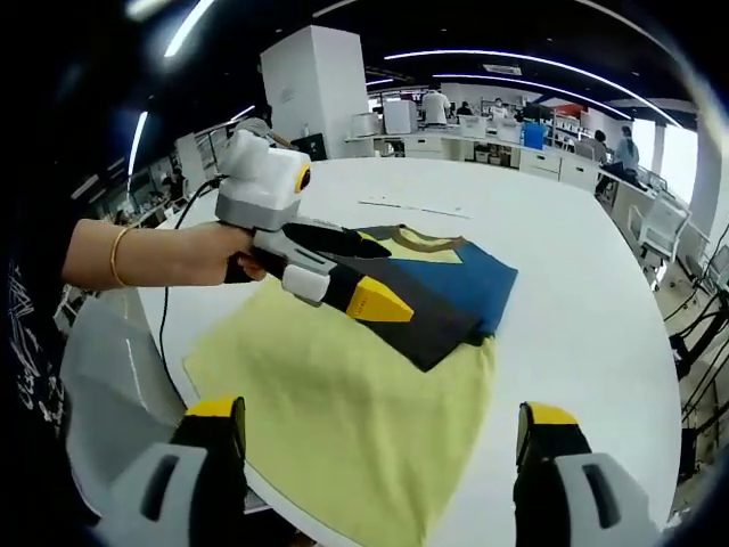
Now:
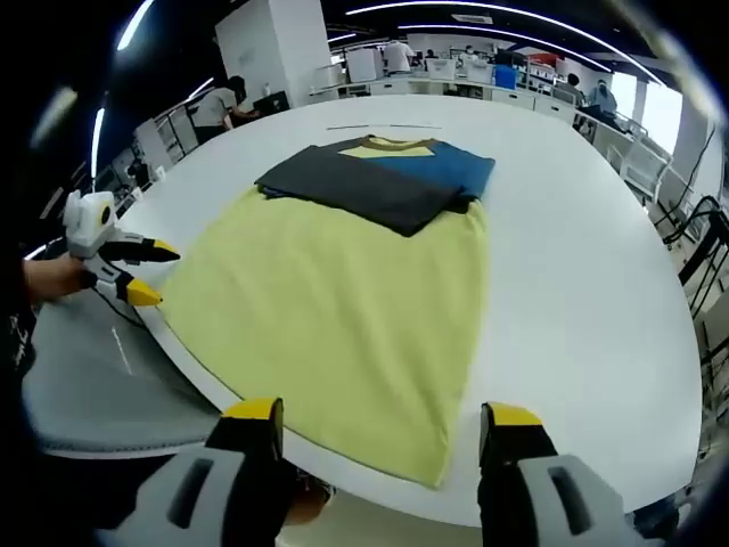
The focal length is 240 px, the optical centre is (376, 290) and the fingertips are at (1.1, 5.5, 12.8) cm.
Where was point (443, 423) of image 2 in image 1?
[424, 530]
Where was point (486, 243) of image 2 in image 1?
[492, 386]
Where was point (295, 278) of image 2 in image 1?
[319, 389]
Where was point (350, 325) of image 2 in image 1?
[365, 452]
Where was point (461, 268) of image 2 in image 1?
[464, 410]
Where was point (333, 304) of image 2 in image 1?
[351, 425]
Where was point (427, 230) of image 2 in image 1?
[442, 366]
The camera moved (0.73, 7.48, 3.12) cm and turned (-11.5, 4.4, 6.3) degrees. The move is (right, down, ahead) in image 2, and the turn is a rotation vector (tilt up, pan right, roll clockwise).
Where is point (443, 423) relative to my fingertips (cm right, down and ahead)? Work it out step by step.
In image 1: (424, 530)
Lens distortion: too large to triangulate
Depth ~ 11.4 cm
Right of the camera ~ 3.7 cm
Down from the camera ~ 7.3 cm
Offset = (right, down, depth) - fingertips = (3.7, 7.3, 11.4) - (1.1, 5.5, 12.8) = (2.6, 1.8, -1.4) cm
Between the fingers? maybe
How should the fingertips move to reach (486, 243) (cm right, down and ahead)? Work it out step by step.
In image 1: (492, 386)
Lens distortion: too large to triangulate
Depth ~ 18.3 cm
Right of the camera ~ 9.2 cm
Down from the camera ~ -3.9 cm
Offset = (right, down, depth) - fingertips = (9.2, -3.9, 18.3) - (1.1, 5.5, 12.8) = (8.1, -9.4, 5.5) cm
Between the fingers? no
